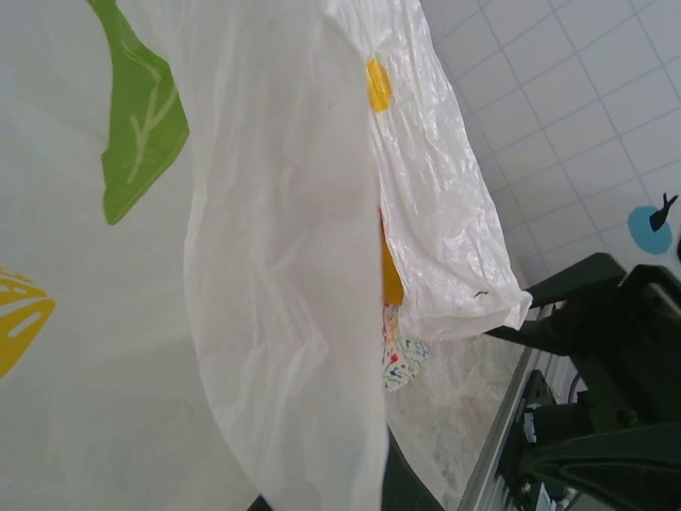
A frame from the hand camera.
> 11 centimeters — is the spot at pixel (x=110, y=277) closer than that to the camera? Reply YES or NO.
NO
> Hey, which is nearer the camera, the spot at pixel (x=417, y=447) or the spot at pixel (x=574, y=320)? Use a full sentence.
Between the spot at pixel (x=417, y=447) and the spot at pixel (x=574, y=320), the one more in the foreground is the spot at pixel (x=574, y=320).
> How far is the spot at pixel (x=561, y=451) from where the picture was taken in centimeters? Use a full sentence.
Along the camera's viewing axis, the spot at pixel (x=561, y=451) is 15.3 centimeters out.
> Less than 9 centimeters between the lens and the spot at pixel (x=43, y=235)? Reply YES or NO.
NO
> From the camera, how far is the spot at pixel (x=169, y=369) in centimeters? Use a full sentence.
In this image, the depth of the spot at pixel (x=169, y=369) is roughly 24.4 centimeters.
